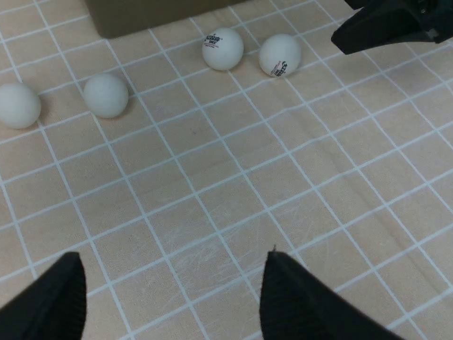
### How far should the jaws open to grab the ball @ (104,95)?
Probably around 4.0 cm.

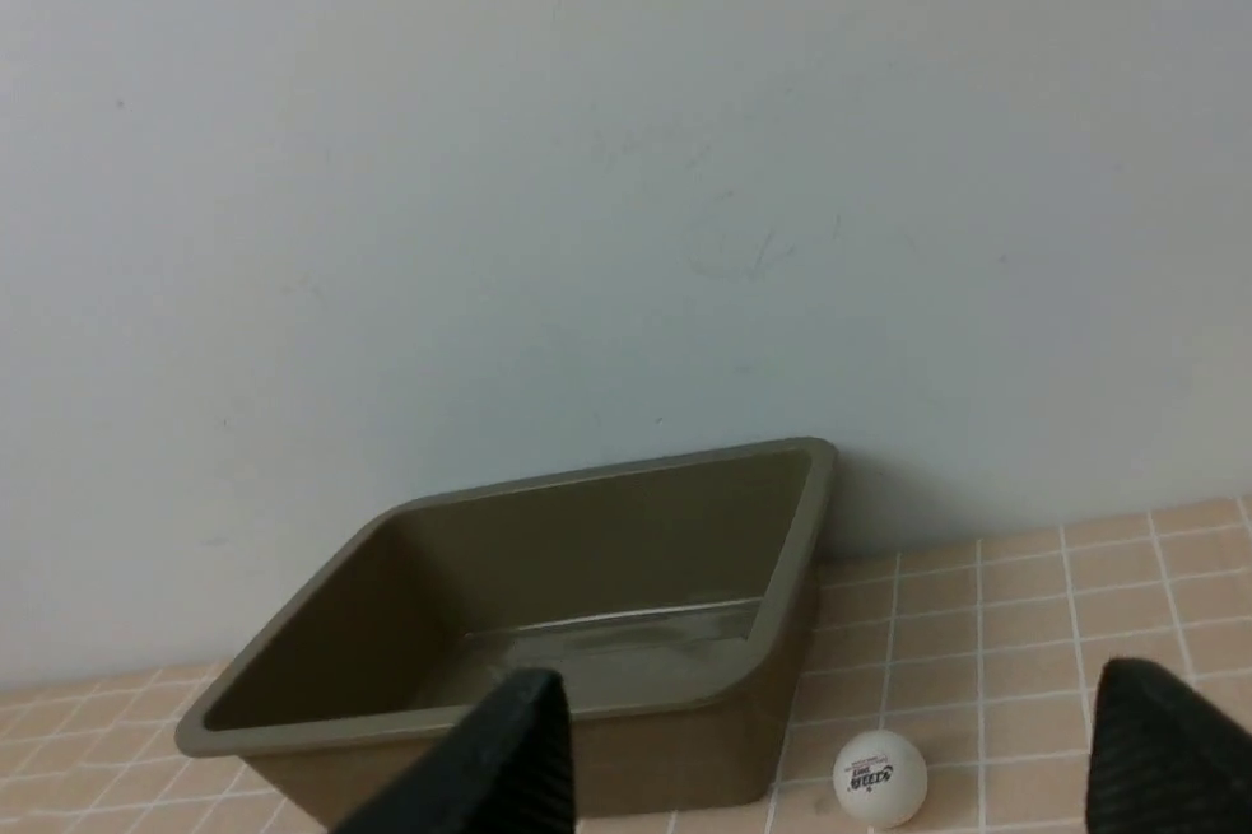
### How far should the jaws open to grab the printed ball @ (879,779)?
Probably around 4.0 cm.

